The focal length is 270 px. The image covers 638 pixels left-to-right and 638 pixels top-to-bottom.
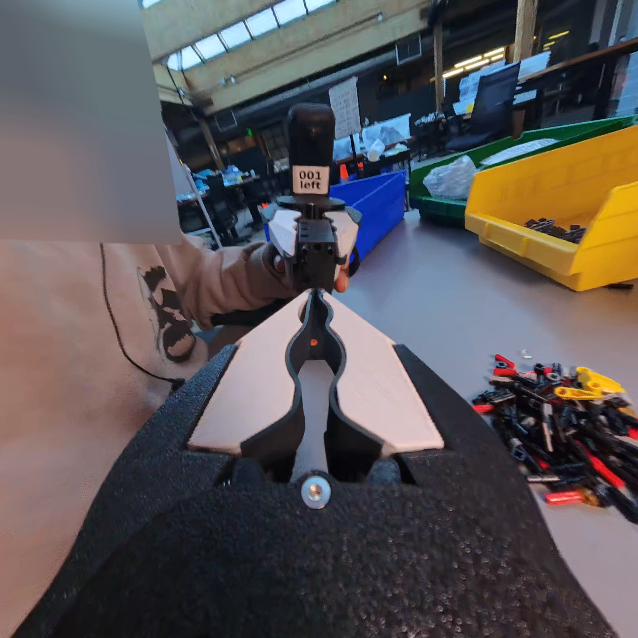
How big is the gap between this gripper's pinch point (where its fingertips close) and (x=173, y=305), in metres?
0.246

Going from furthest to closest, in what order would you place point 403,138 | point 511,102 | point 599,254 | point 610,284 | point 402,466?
point 511,102
point 403,138
point 610,284
point 599,254
point 402,466

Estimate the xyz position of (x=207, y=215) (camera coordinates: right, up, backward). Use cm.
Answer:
(-117.2, 108.2, -280.6)

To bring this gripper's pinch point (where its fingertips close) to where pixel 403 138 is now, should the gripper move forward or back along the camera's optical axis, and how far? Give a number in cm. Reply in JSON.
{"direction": "forward", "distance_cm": 228.4}

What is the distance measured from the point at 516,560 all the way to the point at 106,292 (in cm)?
29.9

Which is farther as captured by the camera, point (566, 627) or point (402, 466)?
point (402, 466)

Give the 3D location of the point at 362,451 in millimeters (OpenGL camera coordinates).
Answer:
(11, -34, -70)

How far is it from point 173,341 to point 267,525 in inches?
11.81

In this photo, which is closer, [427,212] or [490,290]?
[490,290]

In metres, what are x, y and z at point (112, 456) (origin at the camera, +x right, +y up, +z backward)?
(-0.145, -0.097, -0.188)

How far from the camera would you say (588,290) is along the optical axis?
0.894 ft

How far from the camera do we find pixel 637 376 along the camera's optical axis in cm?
18.7

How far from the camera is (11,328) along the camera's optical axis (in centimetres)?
16.5

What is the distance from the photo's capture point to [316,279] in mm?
184

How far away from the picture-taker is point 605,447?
151 millimetres

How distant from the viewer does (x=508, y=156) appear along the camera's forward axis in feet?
1.670

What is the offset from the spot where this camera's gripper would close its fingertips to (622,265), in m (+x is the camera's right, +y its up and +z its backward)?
(0.288, 0.037, -0.101)

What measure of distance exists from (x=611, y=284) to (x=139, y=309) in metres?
0.467

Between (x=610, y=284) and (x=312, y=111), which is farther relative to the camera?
(x=610, y=284)

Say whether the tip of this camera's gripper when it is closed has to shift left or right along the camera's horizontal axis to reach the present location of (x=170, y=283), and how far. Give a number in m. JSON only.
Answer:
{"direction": "left", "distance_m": 0.184}

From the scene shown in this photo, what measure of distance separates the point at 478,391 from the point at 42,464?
29.1cm

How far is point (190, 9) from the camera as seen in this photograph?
3.788 meters

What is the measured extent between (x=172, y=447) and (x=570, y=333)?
0.307 meters

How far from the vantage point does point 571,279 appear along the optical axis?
0.274 meters

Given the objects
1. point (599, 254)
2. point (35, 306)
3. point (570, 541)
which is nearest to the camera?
point (570, 541)

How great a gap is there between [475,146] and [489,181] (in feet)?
10.934

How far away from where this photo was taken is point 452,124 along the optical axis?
3.466m
